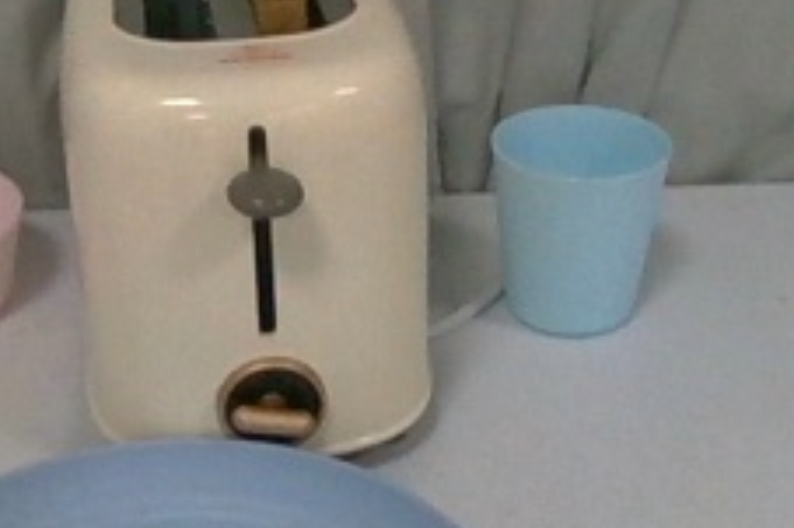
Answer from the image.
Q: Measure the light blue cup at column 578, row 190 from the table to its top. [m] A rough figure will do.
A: Its top is 0.08 metres up.
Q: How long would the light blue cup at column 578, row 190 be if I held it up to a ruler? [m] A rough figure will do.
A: Around 0.11 metres long.
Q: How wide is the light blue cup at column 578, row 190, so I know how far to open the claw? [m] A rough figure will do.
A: 0.07 metres, roughly.
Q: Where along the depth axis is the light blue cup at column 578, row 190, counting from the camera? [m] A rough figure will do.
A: It's roughly 0.57 metres from the lens.
